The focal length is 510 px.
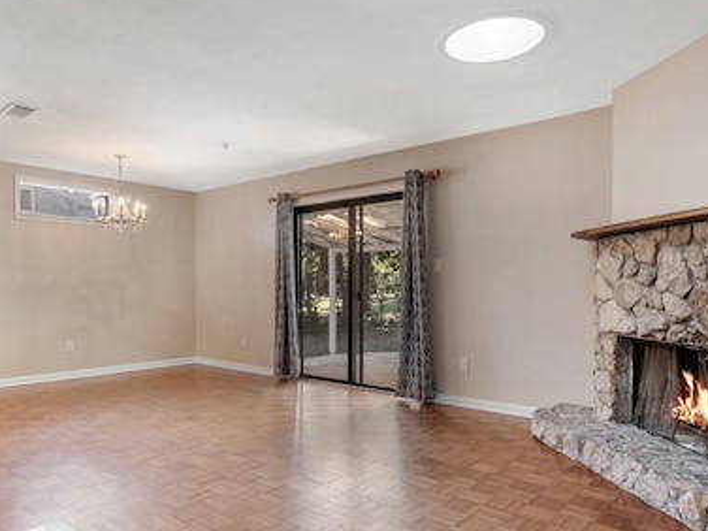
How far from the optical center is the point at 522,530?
7.48ft

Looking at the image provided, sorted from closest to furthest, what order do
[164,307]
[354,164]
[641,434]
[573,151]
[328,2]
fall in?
[328,2], [641,434], [573,151], [354,164], [164,307]

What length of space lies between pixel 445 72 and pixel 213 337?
4.89 meters

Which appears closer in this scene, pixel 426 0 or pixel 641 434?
pixel 426 0

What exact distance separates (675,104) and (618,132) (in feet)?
1.87

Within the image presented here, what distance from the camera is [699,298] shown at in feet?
9.15

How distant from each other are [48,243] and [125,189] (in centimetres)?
120

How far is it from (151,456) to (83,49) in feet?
8.11

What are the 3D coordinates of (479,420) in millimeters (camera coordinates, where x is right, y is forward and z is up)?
(1012, 4176, -1279)

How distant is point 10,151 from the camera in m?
5.07

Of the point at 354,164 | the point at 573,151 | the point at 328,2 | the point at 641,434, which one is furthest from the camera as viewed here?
the point at 354,164

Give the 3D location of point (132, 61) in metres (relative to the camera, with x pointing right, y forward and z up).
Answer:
(-1.34, 3.11, 1.22)

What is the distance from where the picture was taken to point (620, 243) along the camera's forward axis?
11.4 ft

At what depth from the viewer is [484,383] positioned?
454 centimetres

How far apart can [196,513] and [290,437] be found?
4.30 ft

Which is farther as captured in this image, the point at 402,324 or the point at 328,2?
the point at 402,324

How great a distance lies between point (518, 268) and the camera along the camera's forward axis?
4.40 meters

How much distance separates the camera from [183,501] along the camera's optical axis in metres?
2.49

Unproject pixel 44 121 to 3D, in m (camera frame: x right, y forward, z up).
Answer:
(-2.54, 4.16, 1.16)

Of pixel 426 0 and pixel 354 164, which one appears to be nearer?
pixel 426 0

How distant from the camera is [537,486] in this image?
2.80 m

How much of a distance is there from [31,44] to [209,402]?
3.17 metres

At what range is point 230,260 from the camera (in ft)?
22.3
